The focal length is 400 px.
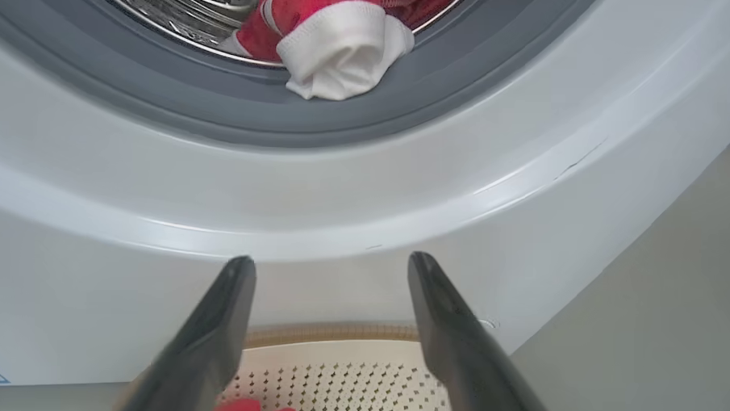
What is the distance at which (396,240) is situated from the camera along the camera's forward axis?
0.920 feet

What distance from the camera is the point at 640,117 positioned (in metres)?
0.24

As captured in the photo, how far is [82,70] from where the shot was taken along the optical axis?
17.9 cm

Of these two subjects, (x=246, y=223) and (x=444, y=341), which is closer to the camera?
(x=444, y=341)

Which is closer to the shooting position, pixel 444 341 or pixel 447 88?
pixel 444 341

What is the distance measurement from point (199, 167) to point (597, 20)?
0.767 ft

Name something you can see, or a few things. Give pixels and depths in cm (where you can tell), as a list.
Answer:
- grey rubber ring (150,95)
- big white front-loading washing machine (70,237): 22.0 cm

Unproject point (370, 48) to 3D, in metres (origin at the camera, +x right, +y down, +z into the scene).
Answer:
(0.003, -0.086, 0.221)

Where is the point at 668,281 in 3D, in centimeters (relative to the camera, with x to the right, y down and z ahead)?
(55.0, 13.8, 71.5)

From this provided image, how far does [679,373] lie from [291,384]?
1.891ft

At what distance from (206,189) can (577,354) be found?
0.55 meters

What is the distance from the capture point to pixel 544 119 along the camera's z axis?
9.88 inches

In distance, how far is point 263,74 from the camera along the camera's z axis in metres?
0.24

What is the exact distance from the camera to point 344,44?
212 millimetres

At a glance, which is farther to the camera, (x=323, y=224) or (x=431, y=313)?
(x=323, y=224)

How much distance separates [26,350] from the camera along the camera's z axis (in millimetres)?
290

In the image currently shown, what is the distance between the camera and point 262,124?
0.22 m

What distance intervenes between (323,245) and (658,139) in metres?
0.23
